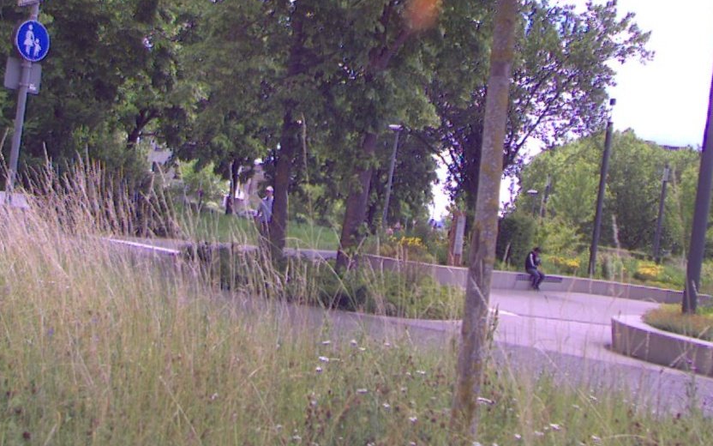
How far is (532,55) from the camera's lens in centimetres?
2749

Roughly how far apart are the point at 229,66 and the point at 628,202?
67.4 m

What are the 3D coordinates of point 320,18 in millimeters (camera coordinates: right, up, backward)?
(-596, 3280, -14007)

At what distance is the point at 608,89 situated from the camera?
27.4 m

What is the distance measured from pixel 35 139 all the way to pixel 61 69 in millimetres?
1771

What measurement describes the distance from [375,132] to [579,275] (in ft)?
54.6

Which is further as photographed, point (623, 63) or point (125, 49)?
point (623, 63)

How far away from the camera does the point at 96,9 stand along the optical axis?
19925mm

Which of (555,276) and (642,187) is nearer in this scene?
(555,276)

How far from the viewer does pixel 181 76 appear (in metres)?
21.2

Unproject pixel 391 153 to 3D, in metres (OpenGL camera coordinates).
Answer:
(1.25, 2.50, -31.23)

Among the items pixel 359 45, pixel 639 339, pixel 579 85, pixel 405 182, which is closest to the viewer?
pixel 639 339

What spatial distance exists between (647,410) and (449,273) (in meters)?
14.7

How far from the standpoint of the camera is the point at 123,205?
22750mm

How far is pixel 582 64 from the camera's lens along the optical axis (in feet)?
89.6

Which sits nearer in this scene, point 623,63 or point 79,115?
point 79,115

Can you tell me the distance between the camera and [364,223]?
47.3ft

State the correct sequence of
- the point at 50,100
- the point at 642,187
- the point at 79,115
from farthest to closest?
the point at 642,187, the point at 79,115, the point at 50,100

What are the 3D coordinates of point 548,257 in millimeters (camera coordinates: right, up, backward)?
(7144, -1218, -32298)

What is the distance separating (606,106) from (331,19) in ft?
55.9

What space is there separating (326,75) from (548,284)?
44.5 feet

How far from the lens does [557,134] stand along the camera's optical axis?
102ft

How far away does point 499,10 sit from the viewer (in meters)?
3.91
